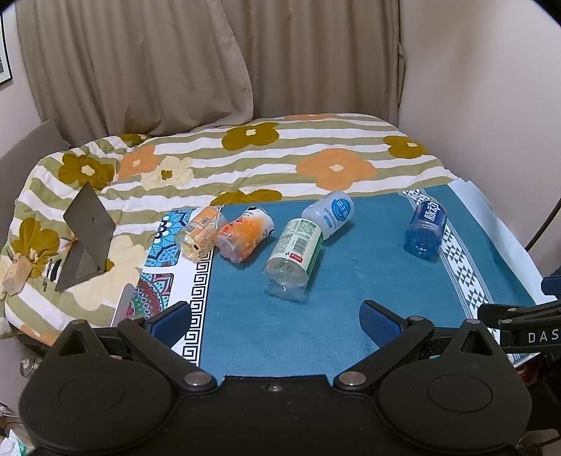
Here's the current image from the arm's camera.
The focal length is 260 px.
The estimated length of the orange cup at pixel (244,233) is ten centimetres.
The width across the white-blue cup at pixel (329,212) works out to six centimetres.
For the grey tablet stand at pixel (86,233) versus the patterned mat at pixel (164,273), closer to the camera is the patterned mat.
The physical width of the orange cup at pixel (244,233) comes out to five centimetres.
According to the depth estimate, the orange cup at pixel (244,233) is thirty-nine centimetres from the camera.
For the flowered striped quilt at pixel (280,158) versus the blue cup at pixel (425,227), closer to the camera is the blue cup.
